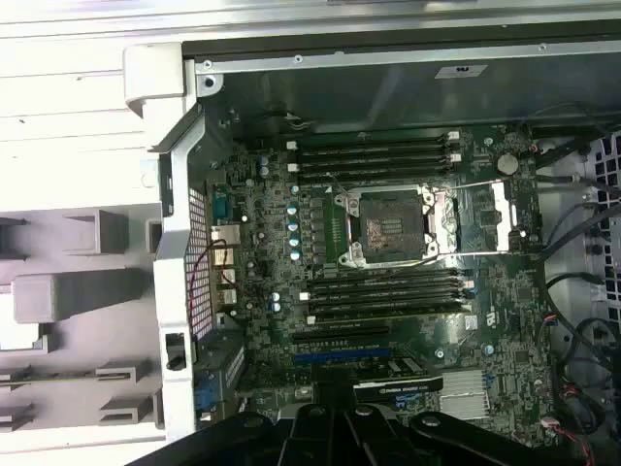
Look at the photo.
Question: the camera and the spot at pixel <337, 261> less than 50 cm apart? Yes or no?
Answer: yes

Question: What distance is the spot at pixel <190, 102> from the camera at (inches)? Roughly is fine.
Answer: 8 in

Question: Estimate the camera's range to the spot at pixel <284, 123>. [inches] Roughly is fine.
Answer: 13 in

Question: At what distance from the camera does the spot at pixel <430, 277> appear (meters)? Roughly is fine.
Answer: 0.36 m

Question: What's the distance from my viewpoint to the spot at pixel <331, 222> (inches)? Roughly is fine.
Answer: 14 in

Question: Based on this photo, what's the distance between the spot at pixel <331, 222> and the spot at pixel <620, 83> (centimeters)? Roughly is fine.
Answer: 25 cm

